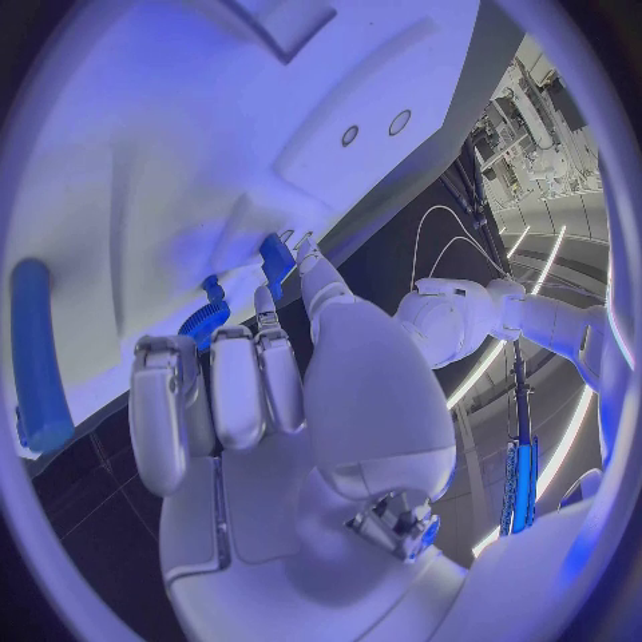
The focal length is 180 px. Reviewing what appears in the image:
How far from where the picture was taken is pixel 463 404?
7.030 ft

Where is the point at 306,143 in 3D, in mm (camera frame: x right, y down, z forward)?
(-4, -72, 75)

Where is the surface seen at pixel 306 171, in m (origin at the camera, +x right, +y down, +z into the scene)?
(-0.005, -0.071, 0.094)

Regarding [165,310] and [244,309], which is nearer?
[165,310]

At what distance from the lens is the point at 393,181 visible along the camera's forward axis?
0.221 m

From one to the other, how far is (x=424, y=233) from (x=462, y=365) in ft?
3.007

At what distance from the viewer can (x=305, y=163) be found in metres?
0.087

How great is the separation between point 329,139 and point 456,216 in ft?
2.293

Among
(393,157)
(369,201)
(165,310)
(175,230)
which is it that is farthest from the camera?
(369,201)

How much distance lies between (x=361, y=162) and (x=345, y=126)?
5.4 cm

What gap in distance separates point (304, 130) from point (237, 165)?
3.5 cm

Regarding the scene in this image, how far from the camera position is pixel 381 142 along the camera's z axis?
0.357 ft

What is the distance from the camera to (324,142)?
80mm

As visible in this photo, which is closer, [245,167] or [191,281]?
[245,167]

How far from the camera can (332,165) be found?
10.3cm

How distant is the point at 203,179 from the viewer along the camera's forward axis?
0.059 m

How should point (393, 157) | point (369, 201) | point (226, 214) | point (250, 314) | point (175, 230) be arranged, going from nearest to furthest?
1. point (175, 230)
2. point (226, 214)
3. point (393, 157)
4. point (369, 201)
5. point (250, 314)

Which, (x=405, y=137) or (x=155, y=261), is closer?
(x=155, y=261)

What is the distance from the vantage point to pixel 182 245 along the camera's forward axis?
7.8 cm

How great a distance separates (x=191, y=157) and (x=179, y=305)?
0.104 metres

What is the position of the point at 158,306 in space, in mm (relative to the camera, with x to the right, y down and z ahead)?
(-108, -8, 97)

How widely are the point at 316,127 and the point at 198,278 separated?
4.31 inches

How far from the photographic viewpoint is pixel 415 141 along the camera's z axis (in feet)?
0.455
